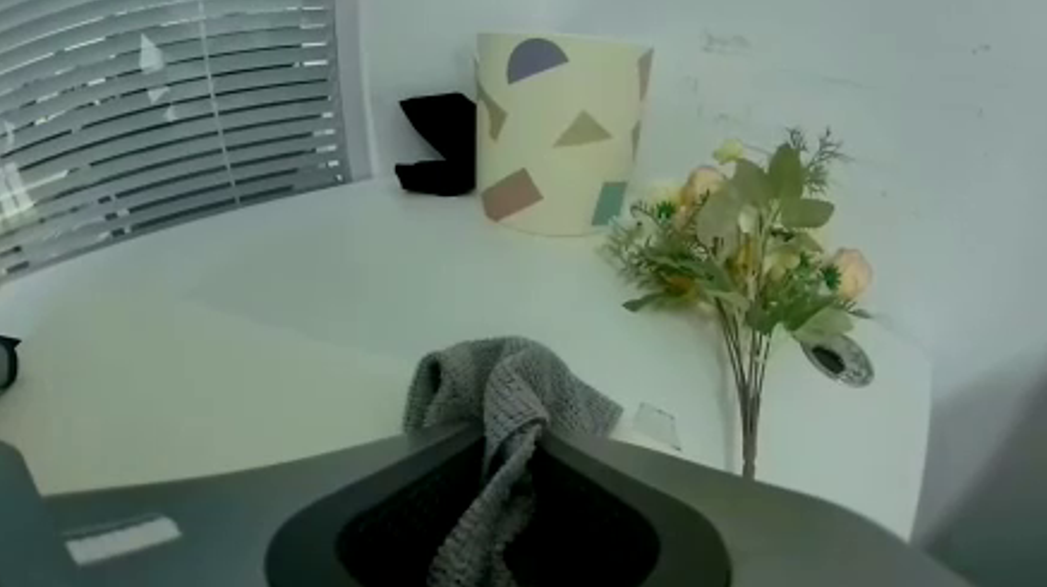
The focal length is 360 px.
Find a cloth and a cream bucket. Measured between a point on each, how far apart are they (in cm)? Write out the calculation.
Cloth: pixel (511, 379), depth ≈ 10.9 cm
Cream bucket: pixel (561, 128), depth ≈ 29.9 cm
Gap in the image plane ≈ 15.4 cm
Depth gap = 29.9 - 10.9 = 19.0 cm
Distance = sqrt(gap in the image plane^2 + depth gap^2) = sqrt(15.4^2 + 19.0^2) = 24.5 cm
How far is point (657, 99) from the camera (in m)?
0.389
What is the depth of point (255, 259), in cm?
29.7
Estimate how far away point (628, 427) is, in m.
0.180
